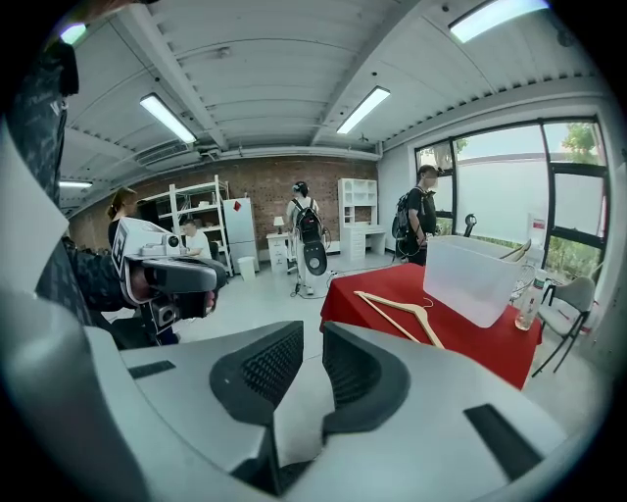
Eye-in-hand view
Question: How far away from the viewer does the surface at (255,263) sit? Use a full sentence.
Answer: The surface at (255,263) is at a depth of 3.16 m.

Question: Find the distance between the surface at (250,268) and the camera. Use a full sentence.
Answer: The distance from the camera to the surface at (250,268) is 2.87 m.

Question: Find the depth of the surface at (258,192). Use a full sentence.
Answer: The camera's distance to the surface at (258,192) comes out to 3.41 m.

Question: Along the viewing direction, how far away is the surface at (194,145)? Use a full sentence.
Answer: Along the camera's viewing axis, the surface at (194,145) is 2.30 m out.

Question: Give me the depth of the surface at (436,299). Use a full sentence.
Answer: The image puts the surface at (436,299) at a depth of 0.50 m.

